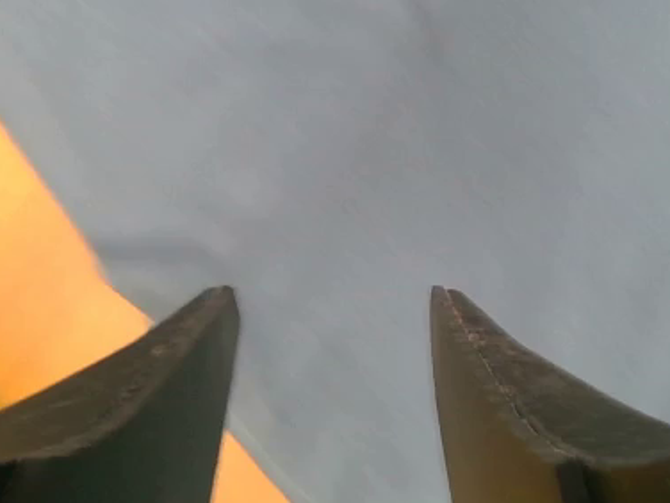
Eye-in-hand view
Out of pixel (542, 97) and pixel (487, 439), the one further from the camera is pixel (542, 97).
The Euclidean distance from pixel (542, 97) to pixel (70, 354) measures 9 inches.
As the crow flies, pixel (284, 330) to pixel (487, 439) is 8 inches.
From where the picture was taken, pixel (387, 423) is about 12 inches away.
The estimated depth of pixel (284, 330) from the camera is 11 inches.
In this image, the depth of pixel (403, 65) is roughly 10 inches.
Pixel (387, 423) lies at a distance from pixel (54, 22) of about 8 inches.
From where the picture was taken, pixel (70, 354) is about 12 inches away.
